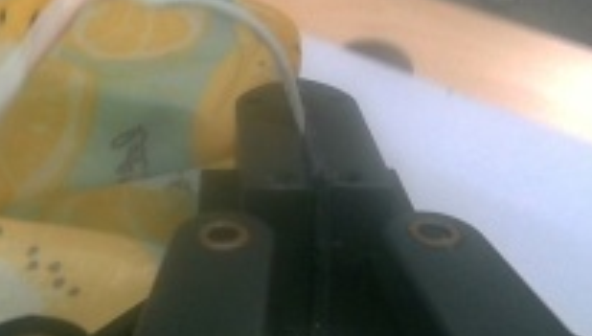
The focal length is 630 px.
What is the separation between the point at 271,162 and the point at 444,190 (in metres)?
0.24

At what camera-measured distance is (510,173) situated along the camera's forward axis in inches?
12.71

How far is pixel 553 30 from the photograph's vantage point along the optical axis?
4.495 feet

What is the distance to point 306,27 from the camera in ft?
1.36

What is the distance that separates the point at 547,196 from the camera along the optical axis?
31.7 cm

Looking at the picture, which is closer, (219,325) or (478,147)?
(219,325)

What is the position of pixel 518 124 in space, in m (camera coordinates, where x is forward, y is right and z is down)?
(0.342, 0.116, -0.024)

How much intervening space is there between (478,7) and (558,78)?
1.12 m

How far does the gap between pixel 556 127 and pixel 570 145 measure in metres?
0.03

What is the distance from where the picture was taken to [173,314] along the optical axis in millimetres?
60

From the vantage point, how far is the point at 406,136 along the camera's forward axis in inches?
13.04

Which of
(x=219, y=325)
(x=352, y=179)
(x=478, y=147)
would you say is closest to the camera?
(x=219, y=325)

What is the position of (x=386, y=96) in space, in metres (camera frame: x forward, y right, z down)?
(0.345, 0.048, -0.040)

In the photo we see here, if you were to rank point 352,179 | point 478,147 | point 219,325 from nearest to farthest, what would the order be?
point 219,325 → point 352,179 → point 478,147

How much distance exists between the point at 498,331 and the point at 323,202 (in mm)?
28

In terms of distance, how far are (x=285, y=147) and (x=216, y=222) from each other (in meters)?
0.02

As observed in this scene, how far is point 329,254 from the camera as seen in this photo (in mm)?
81

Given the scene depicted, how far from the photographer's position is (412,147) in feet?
1.07

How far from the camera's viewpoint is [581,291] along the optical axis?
28.8 cm

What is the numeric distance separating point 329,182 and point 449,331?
0.03 meters

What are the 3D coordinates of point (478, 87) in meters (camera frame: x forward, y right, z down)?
(0.383, 0.108, -0.049)
